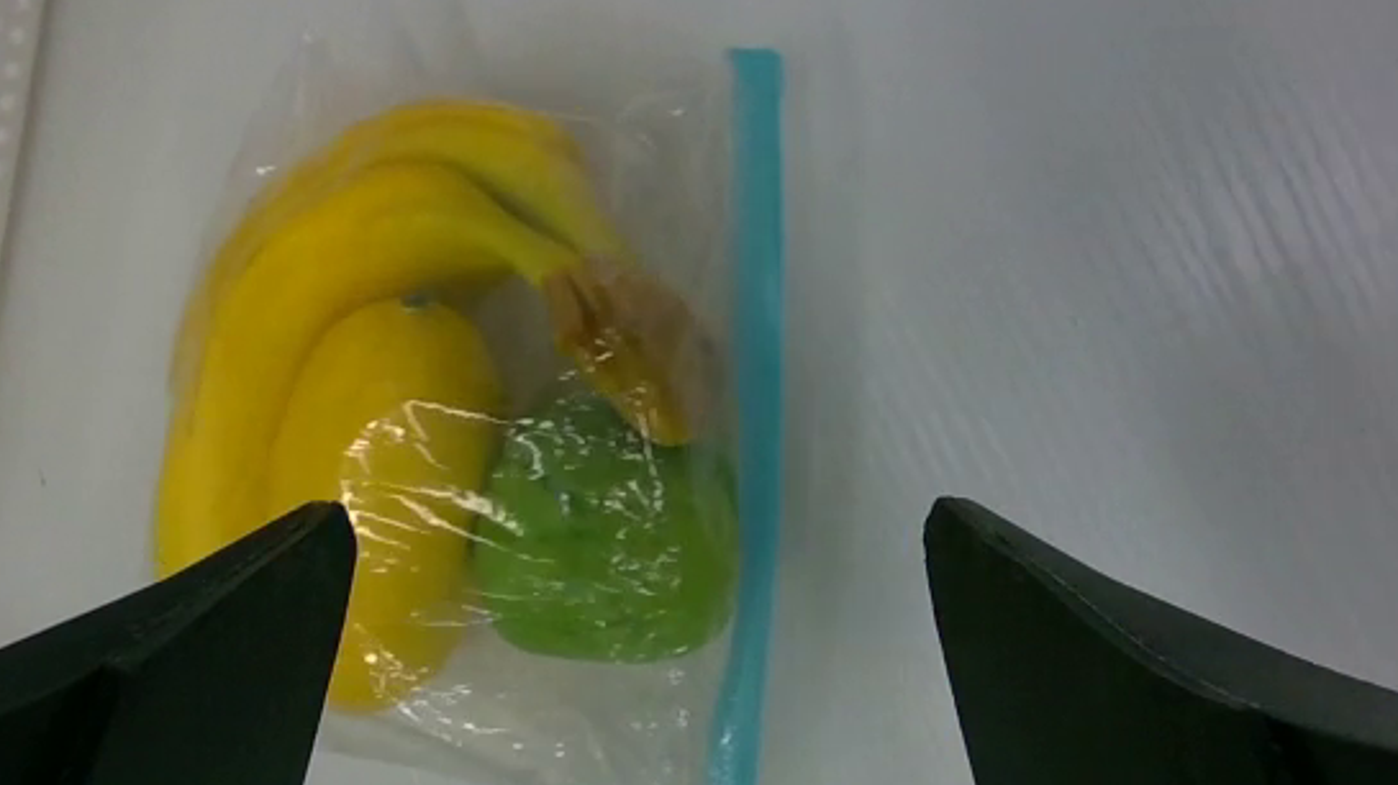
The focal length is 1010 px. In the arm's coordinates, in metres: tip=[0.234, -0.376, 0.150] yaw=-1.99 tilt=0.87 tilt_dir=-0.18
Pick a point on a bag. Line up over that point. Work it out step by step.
Bag: at (480, 321)
Going straight down, the gripper lands at: (740, 469)
Offset right in the image ≈ -0.058 m
Offset up in the image ≈ 0.034 m
Image right, in the arm's axes = (cos(yaw), sin(yaw)) = (cos(-1.99), sin(-1.99)) = (-0.407, -0.913)
Image up, in the arm's axes = (-sin(yaw), cos(yaw)) = (0.913, -0.407)
Move = offset right * image right + offset up * image up = -0.058 * (-0.407, -0.913) + 0.034 * (0.913, -0.407) = (0.055, 0.039) m
Goal = tip + move = (0.234, -0.376) + (0.055, 0.039) = (0.289, -0.337) m
Distance to move = sqrt(0.055^2 + 0.039^2) = 0.067 m
Lined up already (within 0.02 m)? 0.067 >= 0.02, so no
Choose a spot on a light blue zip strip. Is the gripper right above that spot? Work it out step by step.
Light blue zip strip: at (737, 719)
Going straight down, the gripper lands at: (740, 469)
Offset right in the image ≈ -0.007 m
Offset up in the image ≈ -0.070 m
Image right, in the arm's axes = (cos(yaw), sin(yaw)) = (cos(-1.99), sin(-1.99)) = (-0.407, -0.913)
Image up, in the arm's axes = (-sin(yaw), cos(yaw)) = (0.913, -0.407)
Move = offset right * image right + offset up * image up = -0.007 * (-0.407, -0.913) + (-0.070) * (0.913, -0.407) = (-0.061, 0.035) m
Goal = tip + move = (0.234, -0.376) + (-0.061, 0.035) = (0.173, -0.341) m
Distance to move = sqrt((-0.061)^2 + 0.035^2) = 0.070 m
Lined up (within 0.02 m)? 0.070 >= 0.02, so no
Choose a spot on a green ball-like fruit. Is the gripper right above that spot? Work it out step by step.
Green ball-like fruit: at (606, 527)
Going straight down, the gripper lands at: (740, 469)
Offset right in the image ≈ -0.027 m
Offset up in the image ≈ -0.011 m
Image right, in the arm's axes = (cos(yaw), sin(yaw)) = (cos(-1.99), sin(-1.99)) = (-0.407, -0.913)
Image up, in the arm's axes = (-sin(yaw), cos(yaw)) = (0.913, -0.407)
Move = offset right * image right + offset up * image up = -0.027 * (-0.407, -0.913) + (-0.011) * (0.913, -0.407) = (0.001, 0.029) m
Goal = tip + move = (0.234, -0.376) + (0.001, 0.029) = (0.235, -0.347) m
Distance to move = sqrt(0.001^2 + 0.029^2) = 0.029 m
Lined up (within 0.02 m)? 0.029 >= 0.02, so no
